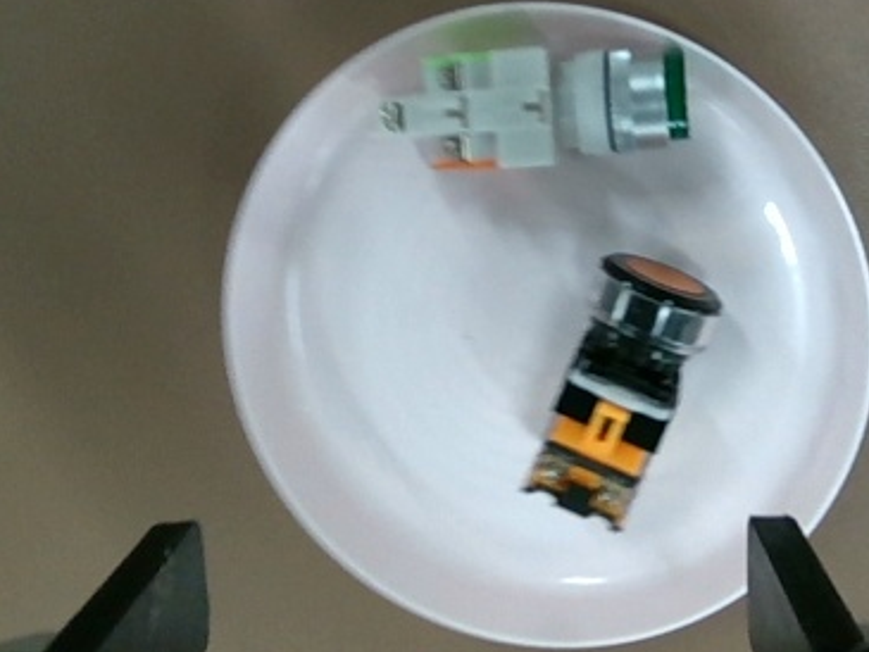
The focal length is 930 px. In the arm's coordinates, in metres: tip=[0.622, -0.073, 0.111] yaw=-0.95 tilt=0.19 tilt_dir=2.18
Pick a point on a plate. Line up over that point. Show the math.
Plate: at (320, 336)
Going straight down, the gripper lands at: (550, 390)
Error right in the image ≈ -0.076 m
Error up in the image ≈ 0.004 m
Image right, in the arm's axes = (cos(yaw), sin(yaw)) = (cos(-0.95), sin(-0.95)) = (0.582, -0.813)
Image up, in the arm's axes = (-sin(yaw), cos(yaw)) = (0.813, 0.582)
Move = error right × image right + error up × image up = -0.076 × (0.582, -0.813) + 0.004 × (0.813, 0.582) = (-0.041, 0.064) m
Target = tip + move = (0.622, -0.073) + (-0.041, 0.064) = (0.581, -0.009) m
Distance to move = √((-0.041)² + 0.064²) = 0.076 m
Lined up already (within 0.02 m)? 0.076 ≥ 0.02, so no
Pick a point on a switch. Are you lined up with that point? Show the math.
Switch: at (624, 391)
Going straight down, the gripper lands at: (550, 390)
Error right in the image ≈ 0.020 m
Error up in the image ≈ 0.002 m
Image right, in the arm's axes = (cos(yaw), sin(yaw)) = (cos(-0.95), sin(-0.95)) = (0.582, -0.813)
Image up, in the arm's axes = (-sin(yaw), cos(yaw)) = (0.813, 0.582)
Move = error right × image right + error up × image up = 0.020 × (0.582, -0.813) + 0.002 × (0.813, 0.582) = (0.013, -0.015) m
Target = tip + move = (0.622, -0.073) + (0.013, -0.015) = (0.635, -0.088) m
Distance to move = √(0.013² + (-0.015)²) = 0.01985 m
Lined up (within 0.02 m)? 0.01985 < 0.02, so yes
